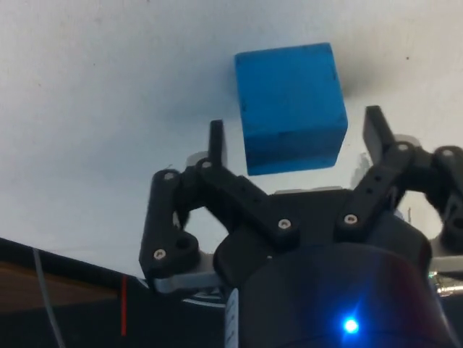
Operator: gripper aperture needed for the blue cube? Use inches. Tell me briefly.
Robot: 1.9 inches wide.
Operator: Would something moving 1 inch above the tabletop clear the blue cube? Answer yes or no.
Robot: no
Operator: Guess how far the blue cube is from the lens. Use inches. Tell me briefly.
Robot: That's 8.2 inches.
